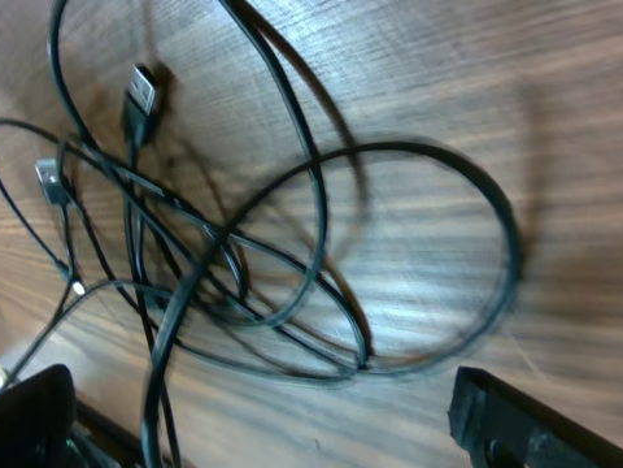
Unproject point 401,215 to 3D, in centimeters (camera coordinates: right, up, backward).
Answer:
(2.4, 0.5, -11.5)

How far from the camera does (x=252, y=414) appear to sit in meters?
0.214

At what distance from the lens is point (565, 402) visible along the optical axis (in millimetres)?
111

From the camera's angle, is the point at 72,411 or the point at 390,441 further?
the point at 390,441

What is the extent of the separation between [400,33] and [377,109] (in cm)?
1.8

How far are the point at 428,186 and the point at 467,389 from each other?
0.047 metres

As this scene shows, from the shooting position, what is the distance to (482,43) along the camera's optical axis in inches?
3.44

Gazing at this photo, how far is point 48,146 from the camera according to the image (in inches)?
8.77

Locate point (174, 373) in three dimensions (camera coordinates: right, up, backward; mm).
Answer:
(-85, -86, -253)

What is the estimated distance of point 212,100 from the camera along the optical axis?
0.448 ft

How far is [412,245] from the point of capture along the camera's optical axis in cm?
11.7

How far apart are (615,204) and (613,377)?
4.2 cm

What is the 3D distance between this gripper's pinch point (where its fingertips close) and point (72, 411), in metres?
0.044

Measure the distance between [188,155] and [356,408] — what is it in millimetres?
115

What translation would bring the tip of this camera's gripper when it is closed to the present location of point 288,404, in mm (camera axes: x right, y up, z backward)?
(-1, -42, -95)

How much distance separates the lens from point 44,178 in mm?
225

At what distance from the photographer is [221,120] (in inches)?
5.41

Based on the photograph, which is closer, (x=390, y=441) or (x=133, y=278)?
(x=390, y=441)

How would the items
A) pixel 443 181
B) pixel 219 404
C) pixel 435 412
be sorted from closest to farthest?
pixel 443 181 < pixel 435 412 < pixel 219 404

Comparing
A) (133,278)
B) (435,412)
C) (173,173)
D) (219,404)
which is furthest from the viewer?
(219,404)

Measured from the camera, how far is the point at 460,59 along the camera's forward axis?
0.298ft

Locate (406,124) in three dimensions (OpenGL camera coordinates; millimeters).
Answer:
(22, 26, -103)

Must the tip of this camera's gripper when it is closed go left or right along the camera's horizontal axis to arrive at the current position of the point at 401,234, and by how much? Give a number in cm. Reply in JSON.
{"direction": "right", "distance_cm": 3.4}

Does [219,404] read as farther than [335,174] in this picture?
Yes

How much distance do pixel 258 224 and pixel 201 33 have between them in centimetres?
6.4

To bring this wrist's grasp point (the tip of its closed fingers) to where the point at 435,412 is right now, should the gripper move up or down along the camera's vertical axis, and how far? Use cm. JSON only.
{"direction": "down", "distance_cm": 2.2}
